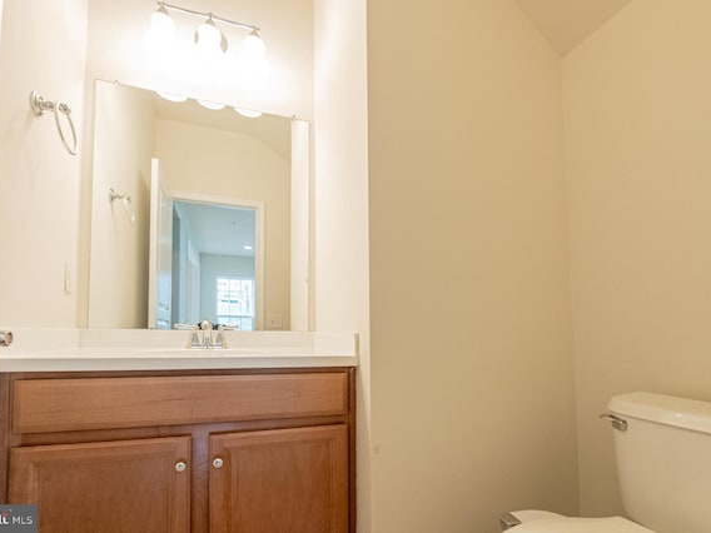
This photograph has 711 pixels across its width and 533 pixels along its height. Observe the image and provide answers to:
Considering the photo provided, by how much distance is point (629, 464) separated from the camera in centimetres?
120

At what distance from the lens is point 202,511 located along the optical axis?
118 centimetres

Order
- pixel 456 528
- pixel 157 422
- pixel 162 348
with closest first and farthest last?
1. pixel 157 422
2. pixel 456 528
3. pixel 162 348

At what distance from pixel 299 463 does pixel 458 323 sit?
68 cm

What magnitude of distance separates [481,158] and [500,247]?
33cm

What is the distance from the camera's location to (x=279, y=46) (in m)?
1.97

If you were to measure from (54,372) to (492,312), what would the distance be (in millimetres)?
1344

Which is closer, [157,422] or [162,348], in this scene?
[157,422]

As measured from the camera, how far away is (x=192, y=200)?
71.0 inches

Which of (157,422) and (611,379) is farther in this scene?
(611,379)

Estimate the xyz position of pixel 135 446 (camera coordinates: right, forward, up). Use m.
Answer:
(-0.59, 1.14, -0.48)

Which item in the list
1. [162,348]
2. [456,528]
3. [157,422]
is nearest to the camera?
[157,422]

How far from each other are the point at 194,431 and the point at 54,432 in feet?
1.11

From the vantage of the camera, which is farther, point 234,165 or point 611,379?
point 234,165

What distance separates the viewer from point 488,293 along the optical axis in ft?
5.03

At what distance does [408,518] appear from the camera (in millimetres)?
1315

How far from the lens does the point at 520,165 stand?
1.66 meters

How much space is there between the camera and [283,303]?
189 cm

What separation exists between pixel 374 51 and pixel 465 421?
4.16 ft

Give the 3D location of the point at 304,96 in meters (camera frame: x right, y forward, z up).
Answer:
(-0.24, 2.01, 0.80)

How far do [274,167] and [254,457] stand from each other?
1.24 m

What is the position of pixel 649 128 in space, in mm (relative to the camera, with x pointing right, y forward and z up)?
(991, 1448, 467)

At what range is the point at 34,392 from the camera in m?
1.07
